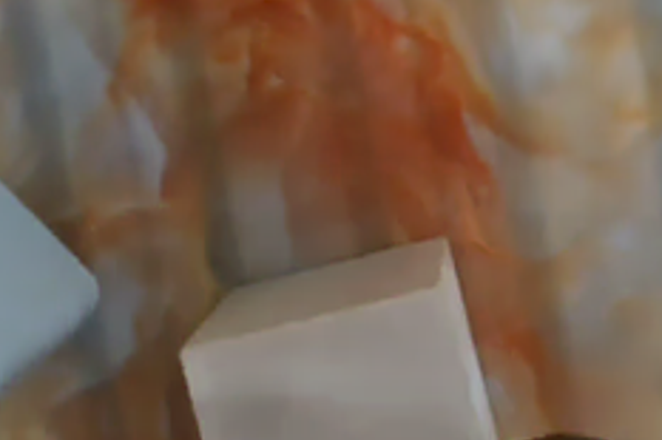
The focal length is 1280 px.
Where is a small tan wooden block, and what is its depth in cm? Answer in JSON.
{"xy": [336, 378], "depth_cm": 27.1}
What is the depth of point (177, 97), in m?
0.34
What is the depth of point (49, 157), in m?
0.34
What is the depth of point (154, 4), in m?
0.33
